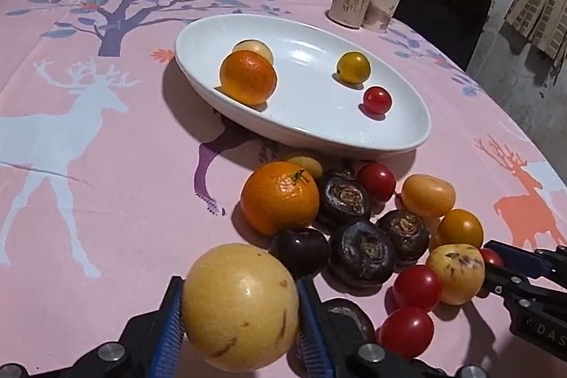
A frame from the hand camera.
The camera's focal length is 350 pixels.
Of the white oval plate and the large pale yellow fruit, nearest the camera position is the large pale yellow fruit.
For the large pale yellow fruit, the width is 0.036 m.
